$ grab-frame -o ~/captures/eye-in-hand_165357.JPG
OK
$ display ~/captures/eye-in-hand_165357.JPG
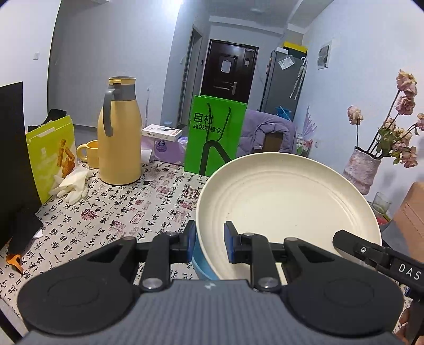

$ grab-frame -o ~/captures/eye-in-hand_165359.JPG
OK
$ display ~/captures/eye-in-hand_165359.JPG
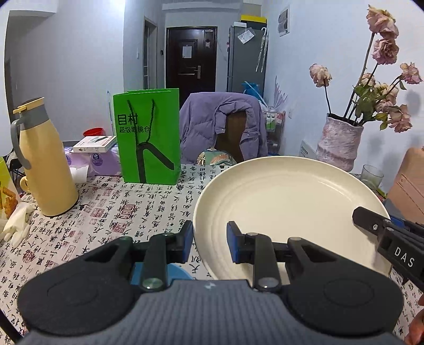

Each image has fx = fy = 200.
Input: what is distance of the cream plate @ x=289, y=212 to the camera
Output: Approx. 194 millimeters
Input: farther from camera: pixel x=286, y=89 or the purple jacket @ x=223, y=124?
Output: Pixel x=286, y=89
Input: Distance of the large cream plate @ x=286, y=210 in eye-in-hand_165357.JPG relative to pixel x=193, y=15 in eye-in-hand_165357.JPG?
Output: Approx. 3792 millimeters
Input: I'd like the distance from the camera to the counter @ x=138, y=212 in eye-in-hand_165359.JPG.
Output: Approx. 482 millimeters
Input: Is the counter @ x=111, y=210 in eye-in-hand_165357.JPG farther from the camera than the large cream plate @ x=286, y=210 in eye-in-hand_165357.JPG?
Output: Yes
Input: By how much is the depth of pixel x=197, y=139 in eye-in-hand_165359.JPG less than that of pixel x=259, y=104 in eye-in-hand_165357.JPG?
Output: 3394 millimeters
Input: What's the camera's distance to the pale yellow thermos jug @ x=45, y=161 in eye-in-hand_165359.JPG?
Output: Approx. 368 millimeters
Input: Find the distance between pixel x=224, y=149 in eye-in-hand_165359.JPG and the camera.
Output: Approx. 1241 millimeters
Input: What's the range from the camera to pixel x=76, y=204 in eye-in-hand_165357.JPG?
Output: Approx. 444 millimeters
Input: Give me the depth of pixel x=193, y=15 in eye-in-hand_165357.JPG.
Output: Approx. 2637 millimeters
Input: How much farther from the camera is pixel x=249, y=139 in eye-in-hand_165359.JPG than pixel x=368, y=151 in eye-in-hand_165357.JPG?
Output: 633 millimeters
